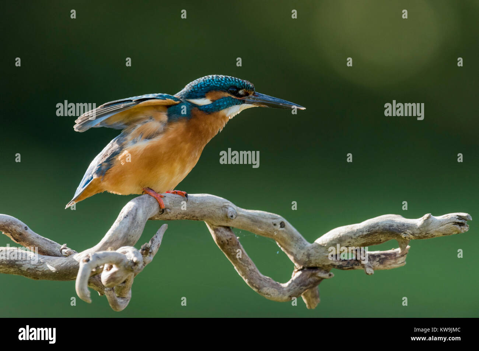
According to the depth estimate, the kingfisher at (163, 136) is 47 centimetres from the camera.
